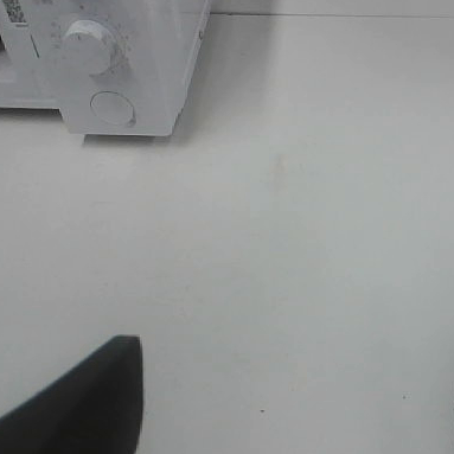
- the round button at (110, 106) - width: 3.5 centimetres
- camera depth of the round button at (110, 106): 50.0 centimetres
